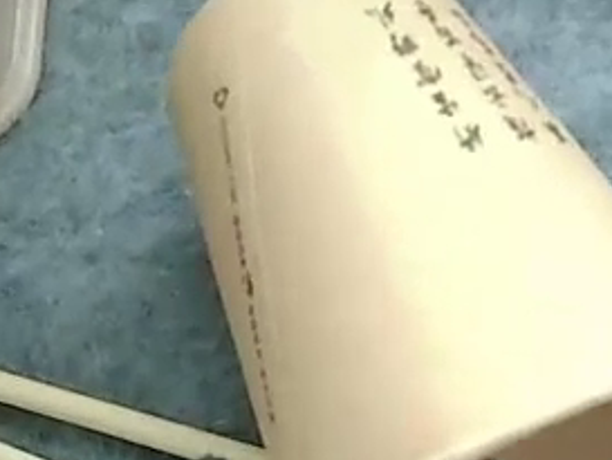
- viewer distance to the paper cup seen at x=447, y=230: 12.7cm.
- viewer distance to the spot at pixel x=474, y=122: 13.7cm.
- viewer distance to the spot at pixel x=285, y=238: 13.9cm.
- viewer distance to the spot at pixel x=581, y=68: 20.8cm.
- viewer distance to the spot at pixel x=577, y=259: 12.5cm.
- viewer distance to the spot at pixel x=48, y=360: 19.9cm.
